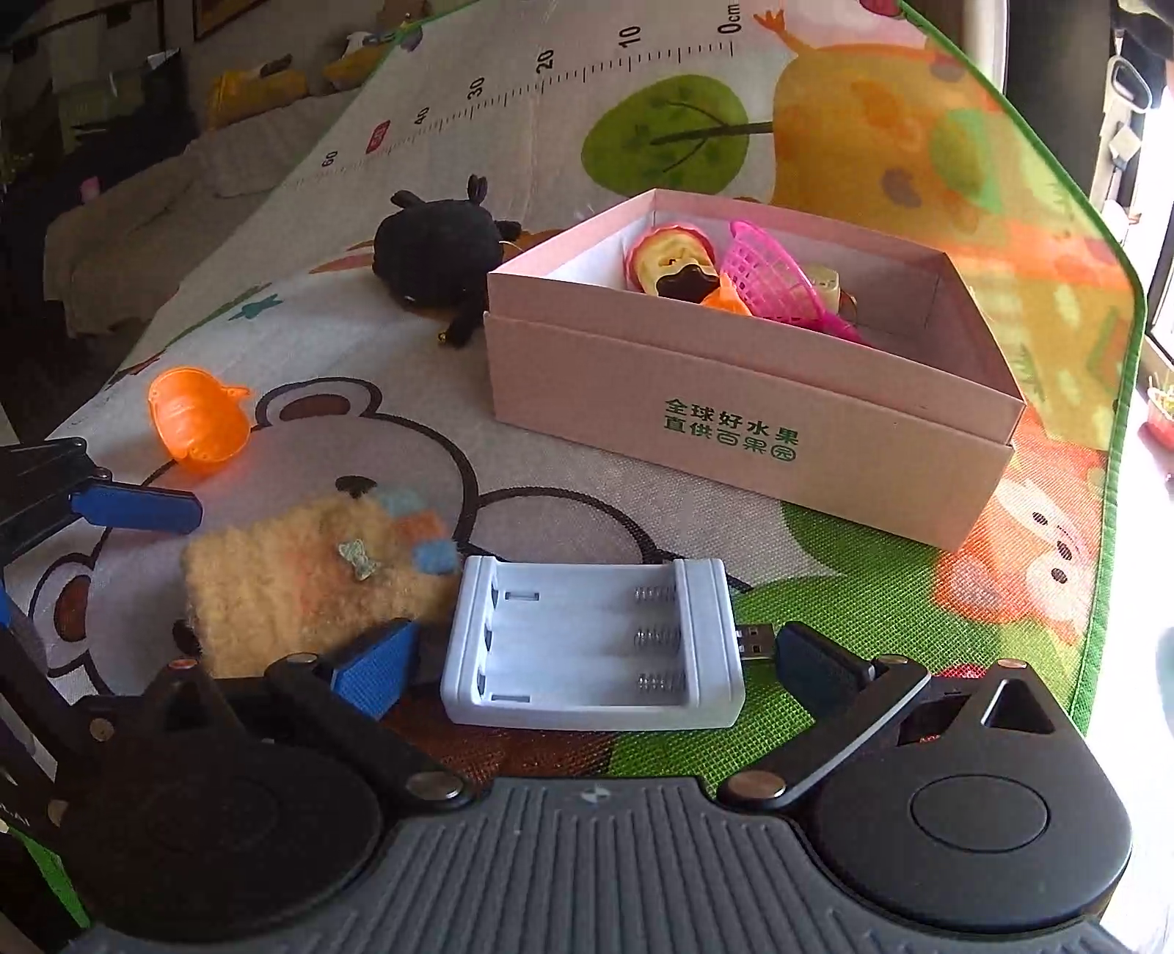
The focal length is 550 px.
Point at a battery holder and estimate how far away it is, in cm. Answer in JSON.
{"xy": [595, 646], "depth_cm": 12.8}
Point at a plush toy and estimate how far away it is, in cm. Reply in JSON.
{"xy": [441, 254], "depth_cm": 29.6}
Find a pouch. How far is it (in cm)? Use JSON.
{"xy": [309, 588], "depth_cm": 14.7}
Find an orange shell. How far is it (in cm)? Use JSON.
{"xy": [199, 426], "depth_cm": 20.9}
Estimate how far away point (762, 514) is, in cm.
19.3
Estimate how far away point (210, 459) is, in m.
0.201
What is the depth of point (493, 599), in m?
0.136
